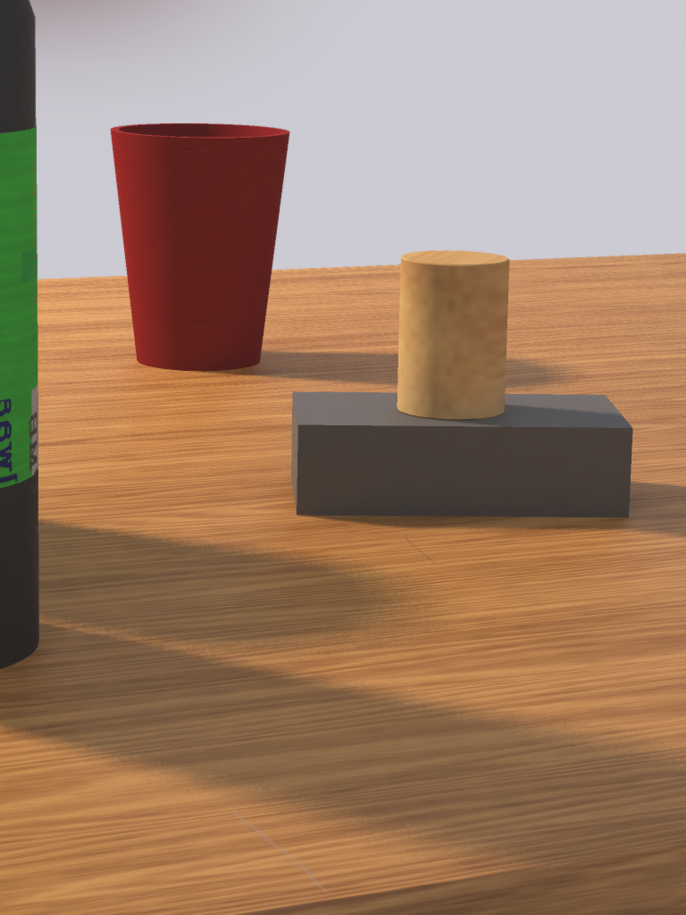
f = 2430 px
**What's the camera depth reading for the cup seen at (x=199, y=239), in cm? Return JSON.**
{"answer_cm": 86.9}

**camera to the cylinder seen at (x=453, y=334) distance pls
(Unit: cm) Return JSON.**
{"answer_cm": 66.9}

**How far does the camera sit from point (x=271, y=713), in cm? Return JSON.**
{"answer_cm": 50.0}

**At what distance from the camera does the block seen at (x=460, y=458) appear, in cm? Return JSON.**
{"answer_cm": 66.9}

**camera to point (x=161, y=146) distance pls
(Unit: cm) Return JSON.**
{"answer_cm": 86.0}

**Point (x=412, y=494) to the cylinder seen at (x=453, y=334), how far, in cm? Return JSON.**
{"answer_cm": 4.5}

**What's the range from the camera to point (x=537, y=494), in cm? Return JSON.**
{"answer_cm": 67.2}

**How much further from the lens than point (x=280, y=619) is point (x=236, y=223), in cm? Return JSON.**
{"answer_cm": 30.3}

